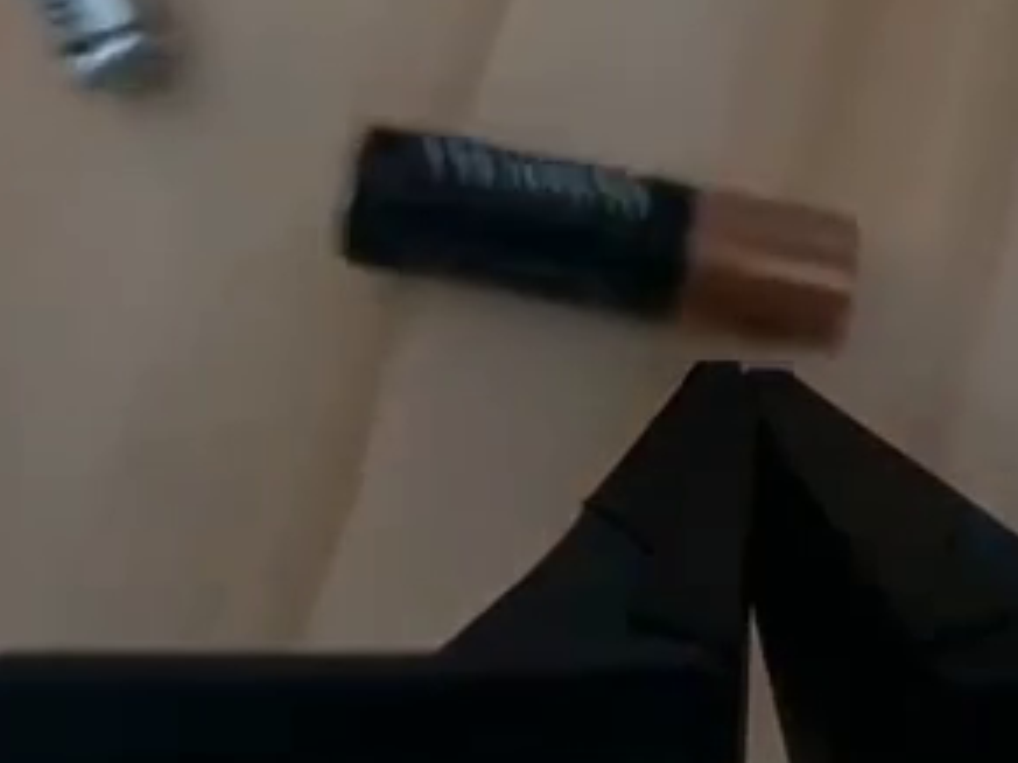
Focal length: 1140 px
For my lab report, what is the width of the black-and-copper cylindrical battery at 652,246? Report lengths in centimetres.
~1.3 centimetres
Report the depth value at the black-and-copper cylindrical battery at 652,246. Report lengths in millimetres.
~106 millimetres
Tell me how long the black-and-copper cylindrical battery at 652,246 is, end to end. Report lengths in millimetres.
~48 millimetres
